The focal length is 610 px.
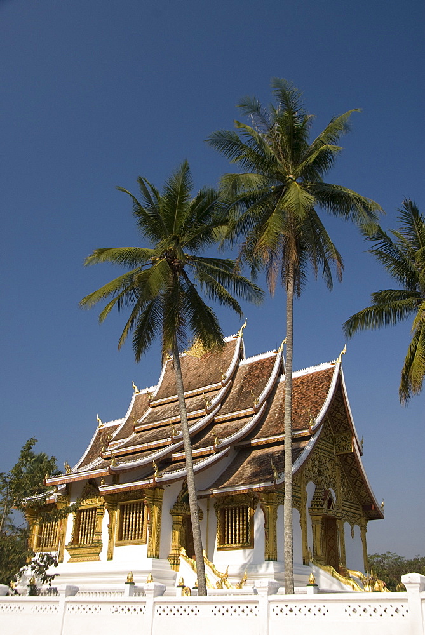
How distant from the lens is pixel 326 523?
19703 millimetres

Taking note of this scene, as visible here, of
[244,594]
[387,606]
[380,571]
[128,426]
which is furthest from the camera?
[380,571]

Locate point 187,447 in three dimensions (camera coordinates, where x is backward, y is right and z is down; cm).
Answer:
(-1408, -58, 302)

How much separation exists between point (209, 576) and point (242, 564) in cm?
95

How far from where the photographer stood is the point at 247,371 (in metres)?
22.0

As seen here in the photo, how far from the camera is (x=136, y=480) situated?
18.3 m

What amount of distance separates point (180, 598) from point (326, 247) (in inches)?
322

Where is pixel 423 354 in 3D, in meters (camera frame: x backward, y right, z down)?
(-14.07, 4.90, 0.85)

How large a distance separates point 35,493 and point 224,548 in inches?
266

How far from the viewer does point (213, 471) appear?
18.3 meters

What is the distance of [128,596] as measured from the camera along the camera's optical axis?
1116 centimetres

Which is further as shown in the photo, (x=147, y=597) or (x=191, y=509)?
(x=191, y=509)

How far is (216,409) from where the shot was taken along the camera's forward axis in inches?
802

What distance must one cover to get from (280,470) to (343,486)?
4864mm

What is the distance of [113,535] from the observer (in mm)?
18344

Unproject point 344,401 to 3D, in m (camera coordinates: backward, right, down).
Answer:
(-20.20, 4.41, 2.81)

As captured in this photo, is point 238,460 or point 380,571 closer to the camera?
point 238,460

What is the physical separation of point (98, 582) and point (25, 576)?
297 centimetres

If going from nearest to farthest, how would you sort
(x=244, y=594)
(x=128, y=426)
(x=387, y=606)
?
(x=387, y=606) → (x=244, y=594) → (x=128, y=426)

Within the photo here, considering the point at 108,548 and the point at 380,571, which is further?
the point at 380,571

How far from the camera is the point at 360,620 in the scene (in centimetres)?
827

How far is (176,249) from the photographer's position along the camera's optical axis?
591 inches

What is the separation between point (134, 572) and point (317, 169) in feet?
38.8
